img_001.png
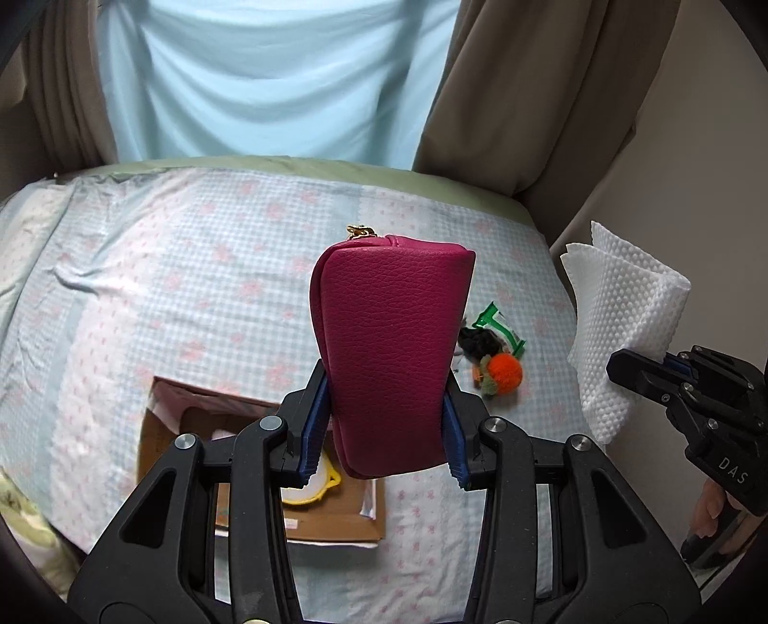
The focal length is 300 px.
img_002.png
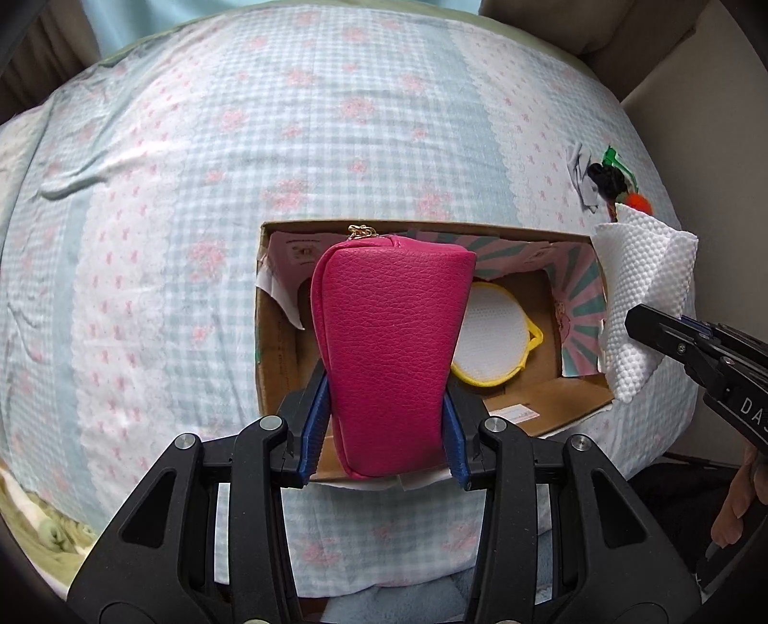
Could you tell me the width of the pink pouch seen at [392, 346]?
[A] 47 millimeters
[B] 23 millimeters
[A] 47 millimeters
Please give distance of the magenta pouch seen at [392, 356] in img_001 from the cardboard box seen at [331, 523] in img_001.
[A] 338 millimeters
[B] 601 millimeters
[A] 338 millimeters
